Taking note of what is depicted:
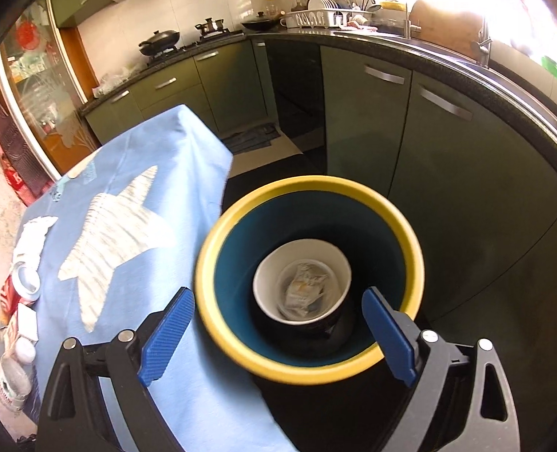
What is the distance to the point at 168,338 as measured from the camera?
0.08m

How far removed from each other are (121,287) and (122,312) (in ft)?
0.09

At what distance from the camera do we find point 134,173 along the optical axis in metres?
0.28

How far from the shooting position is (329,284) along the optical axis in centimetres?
34.5

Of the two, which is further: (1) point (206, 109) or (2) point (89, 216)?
(1) point (206, 109)

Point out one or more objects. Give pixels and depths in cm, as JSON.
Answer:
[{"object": "white paper cup", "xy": [302, 279], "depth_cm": 35.7}]

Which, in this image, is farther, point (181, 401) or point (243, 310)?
point (243, 310)

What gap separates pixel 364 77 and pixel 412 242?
20.46 inches

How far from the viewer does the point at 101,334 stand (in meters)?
0.14

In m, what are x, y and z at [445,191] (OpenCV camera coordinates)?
(0.381, -0.080, 0.405)

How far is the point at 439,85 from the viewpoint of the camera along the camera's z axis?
0.929ft

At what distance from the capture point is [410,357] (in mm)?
59

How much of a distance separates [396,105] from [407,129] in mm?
66

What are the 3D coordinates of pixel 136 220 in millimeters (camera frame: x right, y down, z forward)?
(-162, -7, 220)

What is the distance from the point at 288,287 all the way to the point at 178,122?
0.34 m

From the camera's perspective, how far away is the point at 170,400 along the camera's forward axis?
0.371 feet

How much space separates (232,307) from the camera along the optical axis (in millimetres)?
249
